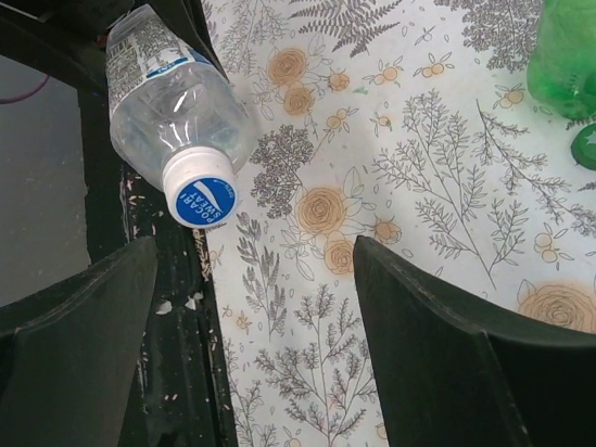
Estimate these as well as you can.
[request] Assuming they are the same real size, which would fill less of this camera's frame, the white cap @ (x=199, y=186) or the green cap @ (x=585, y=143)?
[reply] the green cap
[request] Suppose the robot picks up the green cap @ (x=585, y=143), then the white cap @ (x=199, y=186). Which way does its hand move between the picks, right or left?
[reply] left
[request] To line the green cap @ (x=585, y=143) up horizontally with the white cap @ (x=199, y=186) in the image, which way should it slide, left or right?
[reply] left
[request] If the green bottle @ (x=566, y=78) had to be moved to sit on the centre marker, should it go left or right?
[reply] left
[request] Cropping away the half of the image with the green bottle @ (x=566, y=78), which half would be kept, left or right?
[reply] left
